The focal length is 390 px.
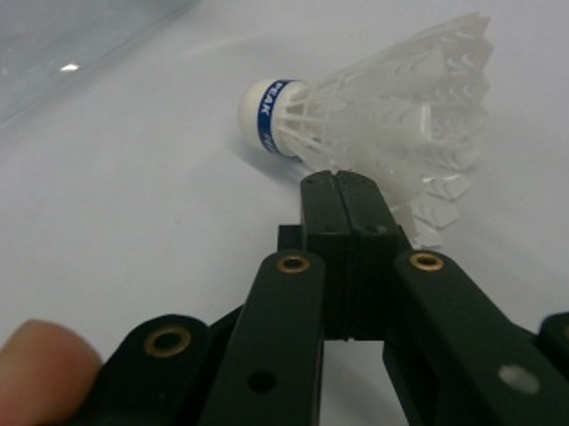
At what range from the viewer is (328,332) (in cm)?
8.5

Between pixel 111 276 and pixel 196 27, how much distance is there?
13.0cm

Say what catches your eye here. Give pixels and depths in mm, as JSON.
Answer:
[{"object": "shuttlecock", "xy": [376, 98], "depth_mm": 102}]

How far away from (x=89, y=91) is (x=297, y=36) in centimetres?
9.8

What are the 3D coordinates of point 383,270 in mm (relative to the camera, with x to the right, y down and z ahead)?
(21, 12, 80)

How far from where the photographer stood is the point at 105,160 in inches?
6.16

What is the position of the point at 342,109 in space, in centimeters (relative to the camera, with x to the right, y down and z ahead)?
(1.6, -2.9, 10.8)

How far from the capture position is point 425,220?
10.6 cm

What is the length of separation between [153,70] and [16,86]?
0.07m

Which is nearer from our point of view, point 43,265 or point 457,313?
point 457,313

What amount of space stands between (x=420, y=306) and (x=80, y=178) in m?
0.14

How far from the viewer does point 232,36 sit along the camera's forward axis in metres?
0.19

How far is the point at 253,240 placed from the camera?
0.13 metres

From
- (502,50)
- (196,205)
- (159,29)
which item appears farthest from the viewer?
(159,29)

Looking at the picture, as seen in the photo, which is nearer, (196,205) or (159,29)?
(196,205)

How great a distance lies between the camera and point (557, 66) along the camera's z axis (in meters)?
0.15

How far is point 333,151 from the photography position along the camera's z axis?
116 millimetres

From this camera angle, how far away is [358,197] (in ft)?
0.31
